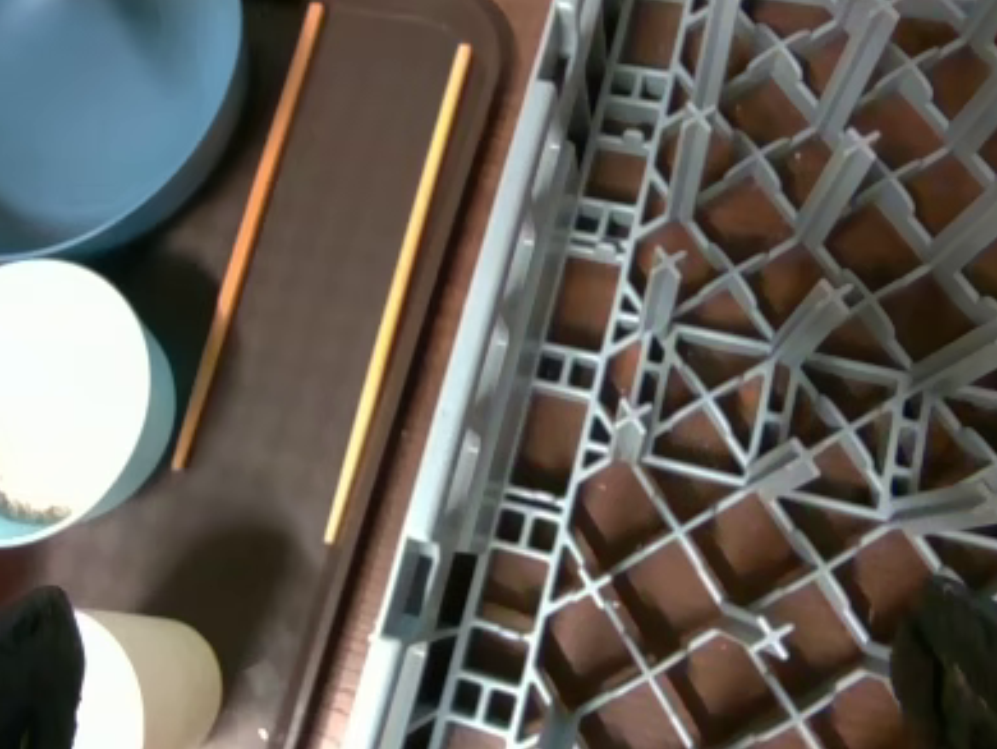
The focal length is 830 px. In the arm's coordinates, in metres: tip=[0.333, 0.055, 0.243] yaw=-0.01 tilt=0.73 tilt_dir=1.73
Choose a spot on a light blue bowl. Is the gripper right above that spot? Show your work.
Light blue bowl: at (37, 338)
Where the gripper would land: (572, 616)
Offset right in the picture ≈ -0.237 m
Offset up in the picture ≈ 0.119 m
Picture right, in the arm's axes = (cos(yaw), sin(yaw)) = (cos(-0.01), sin(-0.01)) = (1.000, -0.010)
Picture up, in the arm's axes = (-sin(yaw), cos(yaw)) = (0.010, 1.000)
Move = offset right * picture right + offset up * picture up = -0.237 * (1.000, -0.010) + 0.119 * (0.010, 1.000) = (-0.236, 0.121) m
Goal = tip + move = (0.333, 0.055) + (-0.236, 0.121) = (0.097, 0.176) m
Distance to move = sqrt((-0.236)^2 + 0.121^2) = 0.265 m
Lined up (within 0.02 m)? 0.265 >= 0.02, so no
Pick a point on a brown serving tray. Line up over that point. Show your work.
Brown serving tray: at (208, 555)
Where the gripper would land: (572, 616)
Offset right in the picture ≈ -0.156 m
Offset up in the picture ≈ 0.023 m
Picture right, in the arm's axes = (cos(yaw), sin(yaw)) = (cos(-0.01), sin(-0.01)) = (1.000, -0.010)
Picture up, in the arm's axes = (-sin(yaw), cos(yaw)) = (0.010, 1.000)
Move = offset right * picture right + offset up * picture up = -0.156 * (1.000, -0.010) + 0.023 * (0.010, 1.000) = (-0.156, 0.025) m
Goal = tip + move = (0.333, 0.055) + (-0.156, 0.025) = (0.177, 0.080) m
Distance to move = sqrt((-0.156)^2 + 0.025^2) = 0.158 m
Lined up before the move (within 0.02 m)? 0.158 >= 0.02, so no
